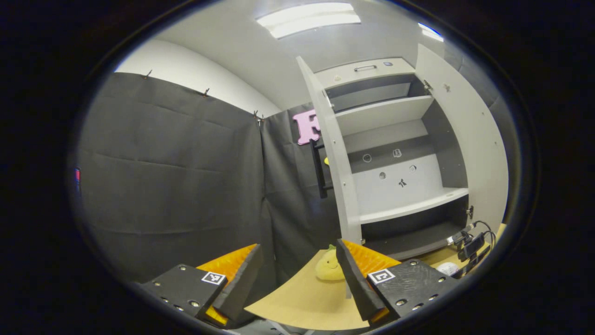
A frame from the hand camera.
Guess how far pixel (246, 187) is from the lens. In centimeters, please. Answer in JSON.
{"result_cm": 116.9}
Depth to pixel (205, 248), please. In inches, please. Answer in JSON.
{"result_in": 26.3}
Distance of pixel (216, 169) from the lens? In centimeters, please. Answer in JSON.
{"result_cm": 99.5}
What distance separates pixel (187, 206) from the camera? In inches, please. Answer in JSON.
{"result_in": 27.3}
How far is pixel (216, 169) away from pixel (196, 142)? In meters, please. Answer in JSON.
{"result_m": 0.278}
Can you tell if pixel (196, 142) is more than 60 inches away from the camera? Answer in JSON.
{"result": false}
